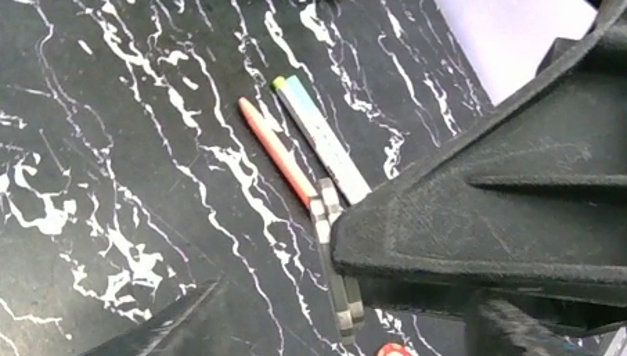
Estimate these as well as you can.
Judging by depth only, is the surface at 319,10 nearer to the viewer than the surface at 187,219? no
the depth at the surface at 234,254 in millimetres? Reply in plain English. The z-distance from the camera to the surface at 234,254 is 377 millimetres.
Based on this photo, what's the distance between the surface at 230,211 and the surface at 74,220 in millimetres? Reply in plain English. The segment joining the surface at 230,211 and the surface at 74,220 has a length of 99 millimetres.
